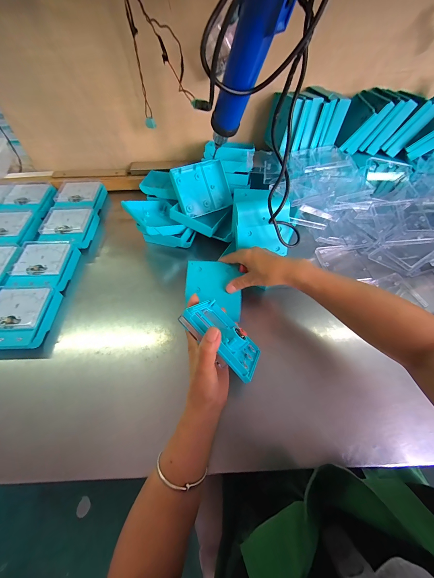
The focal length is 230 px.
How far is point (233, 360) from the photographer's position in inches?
10.78

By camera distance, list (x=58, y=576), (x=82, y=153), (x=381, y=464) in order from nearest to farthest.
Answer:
(x=381, y=464), (x=82, y=153), (x=58, y=576)

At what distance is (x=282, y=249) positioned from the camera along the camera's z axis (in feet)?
1.513

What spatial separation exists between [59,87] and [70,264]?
413 millimetres

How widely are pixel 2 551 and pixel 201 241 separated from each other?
4.072 feet

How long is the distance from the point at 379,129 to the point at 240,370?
57.4 cm

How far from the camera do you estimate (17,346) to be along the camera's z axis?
14.71 inches

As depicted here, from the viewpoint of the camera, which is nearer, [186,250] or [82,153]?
[186,250]

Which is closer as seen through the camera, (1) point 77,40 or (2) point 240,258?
(2) point 240,258

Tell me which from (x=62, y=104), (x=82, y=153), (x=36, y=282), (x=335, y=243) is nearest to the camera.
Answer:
(x=36, y=282)

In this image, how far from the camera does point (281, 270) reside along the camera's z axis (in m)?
0.356

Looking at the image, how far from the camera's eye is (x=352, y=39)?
0.466 metres

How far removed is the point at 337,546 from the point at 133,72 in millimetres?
819

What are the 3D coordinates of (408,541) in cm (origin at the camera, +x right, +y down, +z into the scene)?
(14.3, 18.9, 17.1)

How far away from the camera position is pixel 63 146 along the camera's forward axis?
60.9 centimetres

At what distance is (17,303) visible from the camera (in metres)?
0.410

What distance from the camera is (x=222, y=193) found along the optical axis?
0.513 metres

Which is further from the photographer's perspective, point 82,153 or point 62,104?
point 82,153

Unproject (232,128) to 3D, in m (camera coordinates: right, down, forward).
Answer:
(0.023, -0.238, 0.337)

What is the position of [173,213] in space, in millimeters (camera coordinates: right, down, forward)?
(-92, -161, 486)

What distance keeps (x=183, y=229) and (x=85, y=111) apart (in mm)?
394

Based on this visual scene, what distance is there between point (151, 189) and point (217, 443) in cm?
54.0

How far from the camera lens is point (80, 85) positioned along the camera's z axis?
52.0 centimetres
